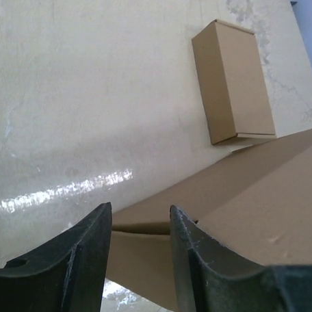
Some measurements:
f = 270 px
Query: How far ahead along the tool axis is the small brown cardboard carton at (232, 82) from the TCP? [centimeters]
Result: 26.5
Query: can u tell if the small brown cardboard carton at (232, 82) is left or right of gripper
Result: right
